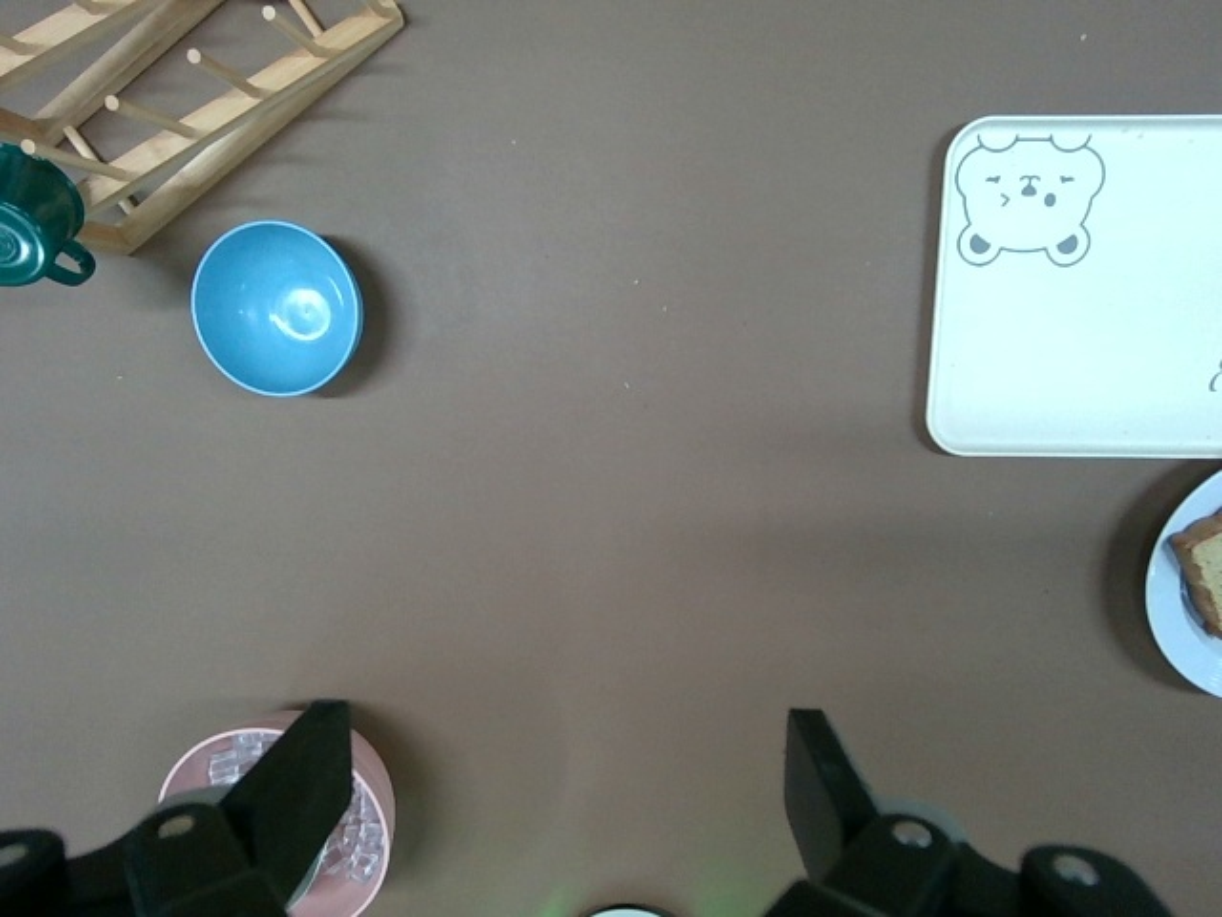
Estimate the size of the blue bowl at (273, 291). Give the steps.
True size ≈ 13.3 cm
Opposite edges: (217, 366), (333, 250)
Size in pixels = sqrt((333 - 217)^2 + (366 - 250)^2) = 164 px
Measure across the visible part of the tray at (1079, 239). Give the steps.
True size ≈ 26.8 cm
Opposite edges: (1074, 117), (1074, 455)
Size in pixels = 455 - 117 = 338 px
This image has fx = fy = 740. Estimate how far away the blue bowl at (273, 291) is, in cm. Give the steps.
Distance = focal length * true size / size in pixels = 740 * 13.3 / 164 = 60.0 cm
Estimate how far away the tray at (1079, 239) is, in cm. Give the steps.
Distance = focal length * true size / size in pixels = 740 * 26.8 / 338 = 58.7 cm
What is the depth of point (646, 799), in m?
0.687
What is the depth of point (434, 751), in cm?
68.9
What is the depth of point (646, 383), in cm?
62.5
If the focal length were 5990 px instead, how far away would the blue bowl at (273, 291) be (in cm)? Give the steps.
Distance = focal length * true size / size in pixels = 5990 * 13.3 / 164 = 485.8 cm
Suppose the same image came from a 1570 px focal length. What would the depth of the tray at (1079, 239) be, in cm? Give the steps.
Distance = focal length * true size / size in pixels = 1570 * 26.8 / 338 = 124.5 cm
